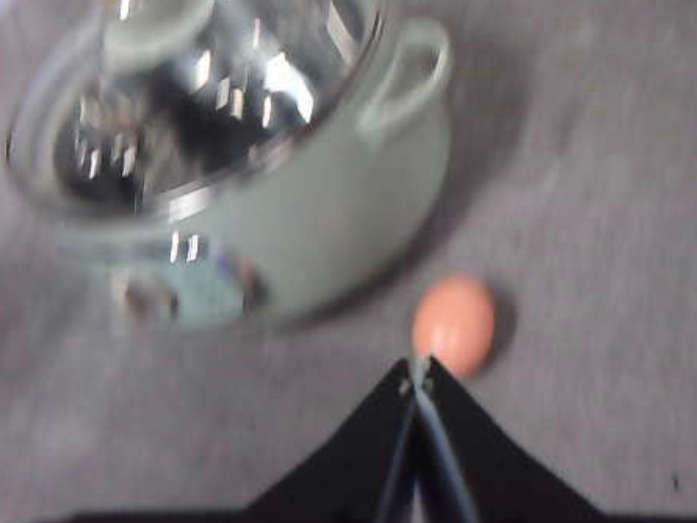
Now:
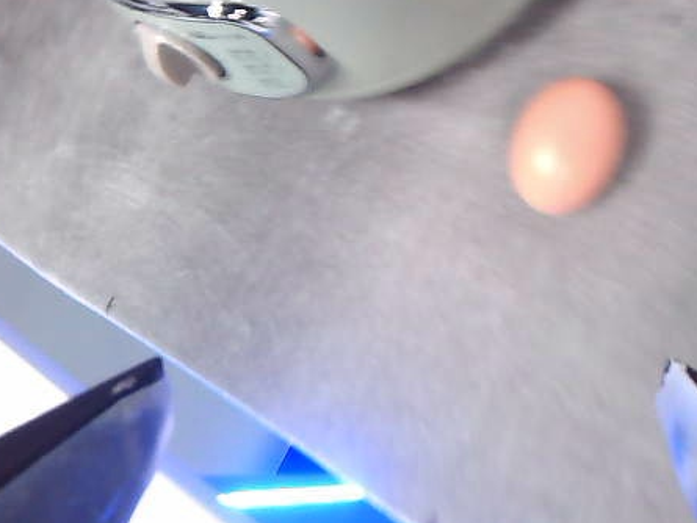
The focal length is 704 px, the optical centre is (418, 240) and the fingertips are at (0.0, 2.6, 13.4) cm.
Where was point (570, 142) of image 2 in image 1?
[460, 323]
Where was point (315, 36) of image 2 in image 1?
[253, 260]
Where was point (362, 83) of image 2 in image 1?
[290, 303]
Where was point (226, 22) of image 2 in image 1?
[181, 262]
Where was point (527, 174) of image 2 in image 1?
[429, 350]
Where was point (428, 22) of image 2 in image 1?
[337, 246]
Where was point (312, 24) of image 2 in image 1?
[252, 250]
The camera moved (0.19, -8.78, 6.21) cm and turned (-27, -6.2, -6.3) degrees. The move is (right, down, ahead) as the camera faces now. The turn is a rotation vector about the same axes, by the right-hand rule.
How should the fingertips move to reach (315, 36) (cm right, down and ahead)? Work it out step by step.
Match in image 1: (253, 260)
Lens distortion: small
Without the rotation = (253, 260) rotated by (27, 6.2, 6.3) degrees = (338, -107)
Shift in y = -107 - 36 = -143 px
Pixels from centre = -107 - 240 = -347 px
Depth = (focal length * move down - pixels from centre * move ahead) / shift = (704 * (-8.78) - (-347) * 6.21) / (-143) = (-6181.12 - (-2154.87)) / (-143) = -4026.25 / (-143) = 28.2 cm
Right of the camera = (x - centre x) * depth / focal length = (315 - 418) * 28.2 / 704 = -4.1 cm
Down from the camera = (y - centre y) * depth / focal length = (36 - 240) * 28.2 / 704 = -8.2 cm
Offset = (right, down, depth) - fingertips = (-4.1, -8.2, 28.2) - (0.0, 2.6, 13.4) = (-4.1, -10.8, 14.8) cm
Is that point where the fingertips would close? no
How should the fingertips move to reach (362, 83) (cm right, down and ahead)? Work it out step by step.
Match in image 1: (290, 303)
Lens distortion: small
Without the rotation = (290, 303) rotated by (27, 6.2, 6.3) degrees = (375, -52)
Shift in y = -52 - 83 = -135 px
Pixels from centre = -52 - 240 = -292 px
Depth = (focal length * move down - pixels from centre * move ahead) / shift = (704 * (-8.78) - (-292) * 6.21) / (-135) = (-6181.12 - (-1813.32)) / (-135) = -4367.8 / (-135) = 32.4 cm
Right of the camera = (x - centre x) * depth / focal length = (362 - 418) * 32.4 / 704 = -2.6 cm
Down from the camera = (y - centre y) * depth / focal length = (83 - 240) * 32.4 / 704 = -7.2 cm
Offset = (right, down, depth) - fingertips = (-2.6, -7.2, 32.4) - (0.0, 2.6, 13.4) = (-2.6, -9.8, 19.0) cm
Is that point where the fingertips would close? no
